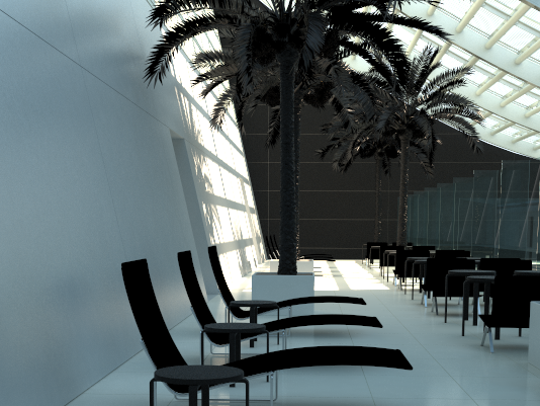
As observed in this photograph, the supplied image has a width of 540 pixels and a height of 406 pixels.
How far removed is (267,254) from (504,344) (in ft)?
94.5

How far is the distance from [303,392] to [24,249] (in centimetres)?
259

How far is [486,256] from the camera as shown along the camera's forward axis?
19.5 metres

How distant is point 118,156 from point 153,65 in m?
3.32

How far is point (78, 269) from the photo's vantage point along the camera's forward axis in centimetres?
813

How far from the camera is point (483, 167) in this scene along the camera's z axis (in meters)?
38.9

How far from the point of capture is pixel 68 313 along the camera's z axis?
7473 millimetres

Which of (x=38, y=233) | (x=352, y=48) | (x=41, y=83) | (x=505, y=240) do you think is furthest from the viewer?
(x=505, y=240)

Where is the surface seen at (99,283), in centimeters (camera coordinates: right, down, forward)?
(-170, 81, 878)

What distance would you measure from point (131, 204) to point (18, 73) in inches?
149

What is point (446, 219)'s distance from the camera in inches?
990

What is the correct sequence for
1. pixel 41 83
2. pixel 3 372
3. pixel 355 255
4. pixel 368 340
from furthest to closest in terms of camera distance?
pixel 355 255 > pixel 368 340 > pixel 41 83 > pixel 3 372

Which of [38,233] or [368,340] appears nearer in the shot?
[38,233]

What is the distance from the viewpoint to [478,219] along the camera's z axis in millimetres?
19486

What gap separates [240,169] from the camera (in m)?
34.0

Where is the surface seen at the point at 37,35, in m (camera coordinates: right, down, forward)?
(-2.23, -1.57, 8.80)

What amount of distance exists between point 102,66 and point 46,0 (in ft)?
7.29

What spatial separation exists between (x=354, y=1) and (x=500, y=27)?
454 inches

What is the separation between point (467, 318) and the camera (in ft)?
44.0

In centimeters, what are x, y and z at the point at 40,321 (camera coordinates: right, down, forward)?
(-176, 91, 671)

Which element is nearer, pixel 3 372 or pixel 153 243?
pixel 3 372

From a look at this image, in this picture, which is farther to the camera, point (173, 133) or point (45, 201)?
point (173, 133)

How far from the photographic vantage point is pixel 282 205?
47.9ft
